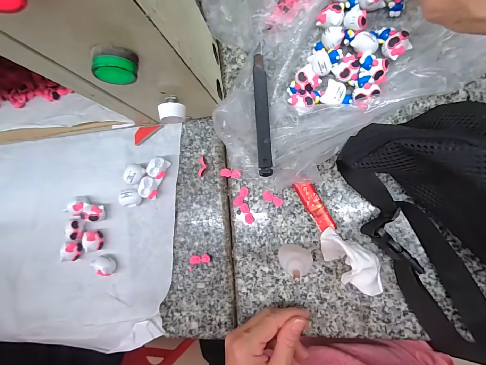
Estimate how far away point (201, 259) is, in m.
0.31
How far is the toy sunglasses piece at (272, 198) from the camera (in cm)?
30.5
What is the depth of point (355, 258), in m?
0.25
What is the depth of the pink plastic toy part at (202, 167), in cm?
31.7
